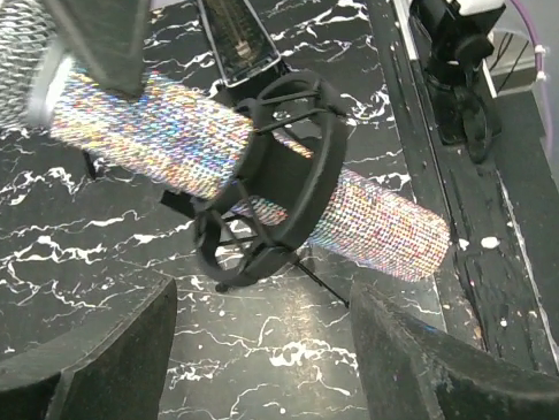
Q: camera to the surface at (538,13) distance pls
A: 60 centimetres.
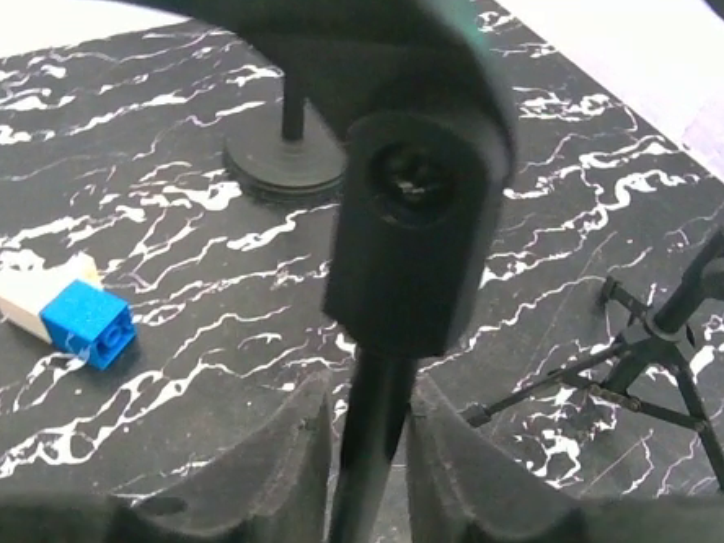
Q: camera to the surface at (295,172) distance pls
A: 50 centimetres.
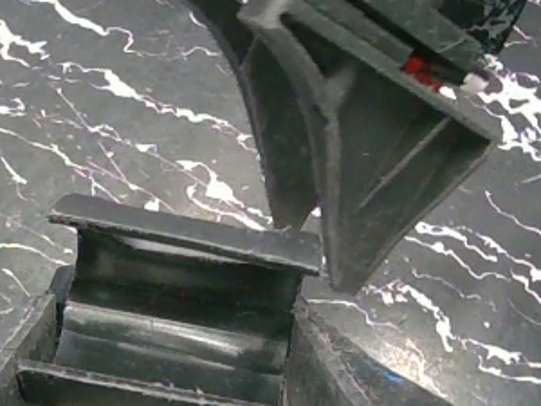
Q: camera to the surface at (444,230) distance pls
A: 51 centimetres.
